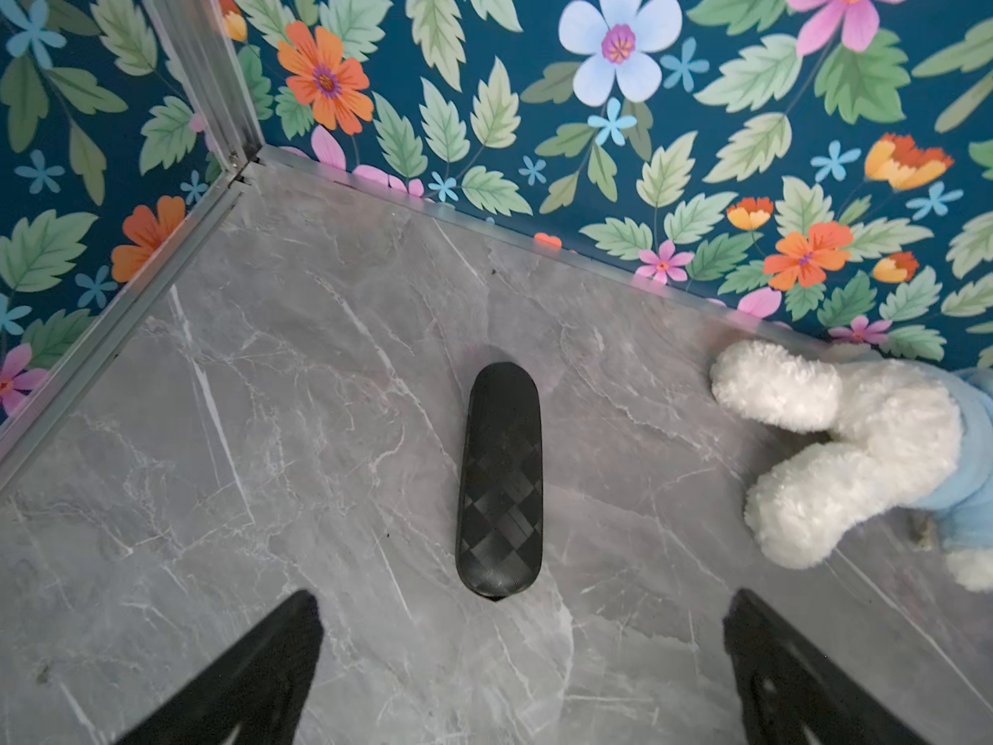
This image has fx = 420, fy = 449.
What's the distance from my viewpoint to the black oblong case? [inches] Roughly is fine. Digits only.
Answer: 12
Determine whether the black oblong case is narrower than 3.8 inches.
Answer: Yes
